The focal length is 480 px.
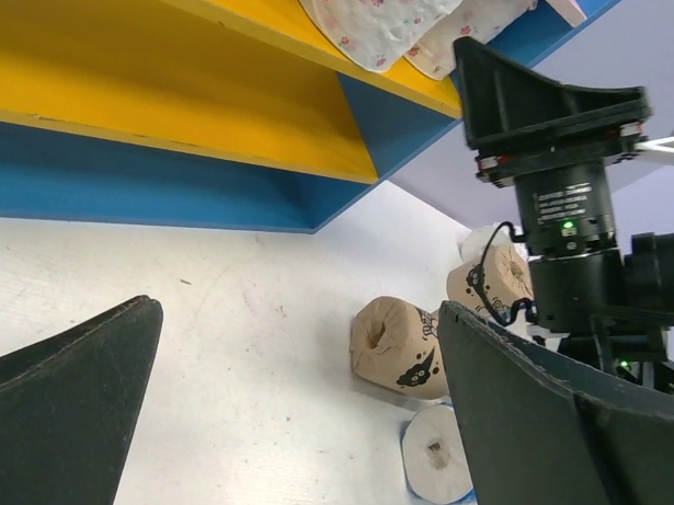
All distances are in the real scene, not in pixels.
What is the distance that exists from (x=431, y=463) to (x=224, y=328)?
0.29 m

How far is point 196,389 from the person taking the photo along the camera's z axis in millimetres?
458

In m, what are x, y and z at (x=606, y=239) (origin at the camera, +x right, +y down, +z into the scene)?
(0.168, -0.008, 0.302)

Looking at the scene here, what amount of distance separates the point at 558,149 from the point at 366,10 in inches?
6.76

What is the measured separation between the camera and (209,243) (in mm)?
552

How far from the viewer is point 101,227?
18.45 inches

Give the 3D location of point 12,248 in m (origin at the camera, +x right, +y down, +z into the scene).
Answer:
(-0.287, -0.004, 0.402)

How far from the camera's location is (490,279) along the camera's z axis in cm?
79.2

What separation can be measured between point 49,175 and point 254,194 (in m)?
0.25

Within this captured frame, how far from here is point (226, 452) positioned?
447 millimetres

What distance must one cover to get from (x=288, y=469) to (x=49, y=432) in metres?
0.44

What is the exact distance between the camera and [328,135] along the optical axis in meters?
0.56

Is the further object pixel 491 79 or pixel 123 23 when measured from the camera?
pixel 123 23

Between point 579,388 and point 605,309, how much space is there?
24.9cm

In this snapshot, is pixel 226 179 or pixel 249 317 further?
pixel 226 179

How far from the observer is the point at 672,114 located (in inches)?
32.05

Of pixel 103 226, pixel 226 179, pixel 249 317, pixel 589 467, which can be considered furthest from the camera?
pixel 226 179

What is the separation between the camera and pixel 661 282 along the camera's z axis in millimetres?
280

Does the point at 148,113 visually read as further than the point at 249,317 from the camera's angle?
No

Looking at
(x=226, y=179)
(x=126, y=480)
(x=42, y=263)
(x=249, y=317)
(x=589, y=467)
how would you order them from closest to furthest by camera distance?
1. (x=589, y=467)
2. (x=126, y=480)
3. (x=42, y=263)
4. (x=249, y=317)
5. (x=226, y=179)

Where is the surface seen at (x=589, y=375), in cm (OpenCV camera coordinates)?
(4.6, 2.3, 8.9)

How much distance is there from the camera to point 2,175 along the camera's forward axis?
0.41 metres

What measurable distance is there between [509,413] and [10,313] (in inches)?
16.40
